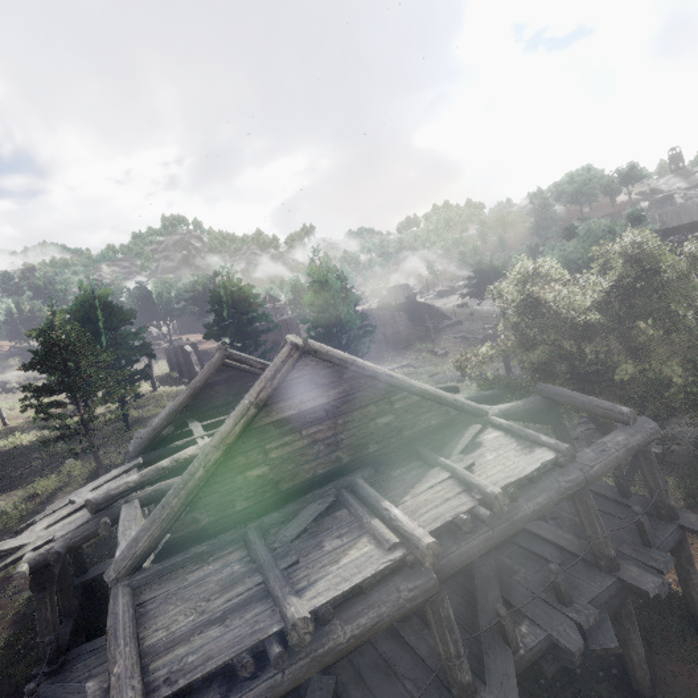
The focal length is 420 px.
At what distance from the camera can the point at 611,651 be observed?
7.84 meters

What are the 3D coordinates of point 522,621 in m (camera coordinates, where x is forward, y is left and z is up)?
(8.39, -3.36, -5.27)

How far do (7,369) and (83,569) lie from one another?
229 feet

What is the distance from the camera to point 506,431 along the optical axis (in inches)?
404

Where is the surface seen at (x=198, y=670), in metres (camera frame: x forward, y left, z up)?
(5.72, 1.97, -4.23)

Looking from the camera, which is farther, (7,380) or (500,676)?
(7,380)

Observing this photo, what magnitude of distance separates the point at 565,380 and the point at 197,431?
13779mm

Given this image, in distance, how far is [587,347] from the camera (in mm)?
12930

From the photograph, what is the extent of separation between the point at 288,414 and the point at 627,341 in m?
9.93

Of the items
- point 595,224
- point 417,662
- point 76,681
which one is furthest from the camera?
point 595,224

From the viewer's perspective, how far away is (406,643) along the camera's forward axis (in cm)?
845

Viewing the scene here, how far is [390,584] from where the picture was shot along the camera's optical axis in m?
6.82

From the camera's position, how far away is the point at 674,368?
10749mm

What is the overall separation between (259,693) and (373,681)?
3.01 metres

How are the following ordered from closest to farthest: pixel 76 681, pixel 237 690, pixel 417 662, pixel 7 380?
pixel 237 690 → pixel 417 662 → pixel 76 681 → pixel 7 380

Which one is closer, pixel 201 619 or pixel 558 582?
pixel 201 619

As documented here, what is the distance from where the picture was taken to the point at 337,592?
257 inches

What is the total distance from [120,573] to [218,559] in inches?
62.3

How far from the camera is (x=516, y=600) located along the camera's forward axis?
8.81m

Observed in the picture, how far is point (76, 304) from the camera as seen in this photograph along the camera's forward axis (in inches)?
1384

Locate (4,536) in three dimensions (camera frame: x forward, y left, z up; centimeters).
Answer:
(2002, 1607, -872)

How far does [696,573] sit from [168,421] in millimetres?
16256

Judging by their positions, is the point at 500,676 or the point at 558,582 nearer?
the point at 500,676
